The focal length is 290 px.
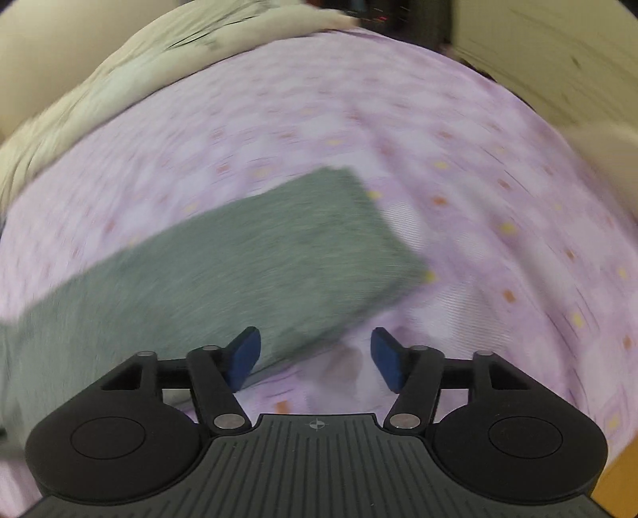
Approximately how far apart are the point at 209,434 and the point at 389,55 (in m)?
0.578

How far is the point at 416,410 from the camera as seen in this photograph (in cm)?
6.1

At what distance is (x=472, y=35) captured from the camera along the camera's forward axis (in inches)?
44.04

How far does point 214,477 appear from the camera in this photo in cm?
4.0

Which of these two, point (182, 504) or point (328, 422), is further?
point (328, 422)

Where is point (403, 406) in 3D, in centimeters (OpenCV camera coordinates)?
(2.0, 3.2, 6.3)

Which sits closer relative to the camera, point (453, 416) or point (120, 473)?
point (120, 473)

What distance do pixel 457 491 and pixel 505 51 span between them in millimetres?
1733

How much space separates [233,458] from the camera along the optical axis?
0.146 ft

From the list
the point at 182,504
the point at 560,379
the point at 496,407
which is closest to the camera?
the point at 182,504

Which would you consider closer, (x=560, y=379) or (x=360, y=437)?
(x=360, y=437)

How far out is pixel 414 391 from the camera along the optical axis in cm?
6.9

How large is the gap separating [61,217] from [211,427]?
0.496 meters

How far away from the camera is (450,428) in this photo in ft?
0.169

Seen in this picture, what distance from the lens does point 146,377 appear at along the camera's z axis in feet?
0.231

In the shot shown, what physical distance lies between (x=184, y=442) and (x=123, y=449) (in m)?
0.014

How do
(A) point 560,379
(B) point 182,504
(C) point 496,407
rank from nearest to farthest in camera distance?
(B) point 182,504 < (C) point 496,407 < (A) point 560,379

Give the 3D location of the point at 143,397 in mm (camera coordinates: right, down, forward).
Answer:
(-42, 32, 60)

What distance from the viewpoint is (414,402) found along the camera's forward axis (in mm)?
64

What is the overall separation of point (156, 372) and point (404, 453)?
0.070 m

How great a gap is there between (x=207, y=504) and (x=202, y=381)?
40mm

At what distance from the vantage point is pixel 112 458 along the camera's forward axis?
0.128ft

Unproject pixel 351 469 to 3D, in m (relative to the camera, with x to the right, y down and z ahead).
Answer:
(0.006, 0.035, 0.043)
